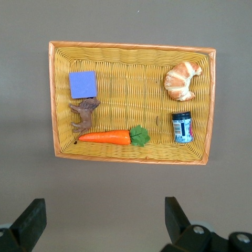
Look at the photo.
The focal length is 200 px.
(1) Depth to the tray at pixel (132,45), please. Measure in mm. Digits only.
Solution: 463
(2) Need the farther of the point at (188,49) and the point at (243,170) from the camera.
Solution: point at (243,170)
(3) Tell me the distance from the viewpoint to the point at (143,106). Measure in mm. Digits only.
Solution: 553
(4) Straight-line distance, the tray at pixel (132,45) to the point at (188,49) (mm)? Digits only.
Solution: 131
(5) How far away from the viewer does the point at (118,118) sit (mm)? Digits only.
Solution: 558
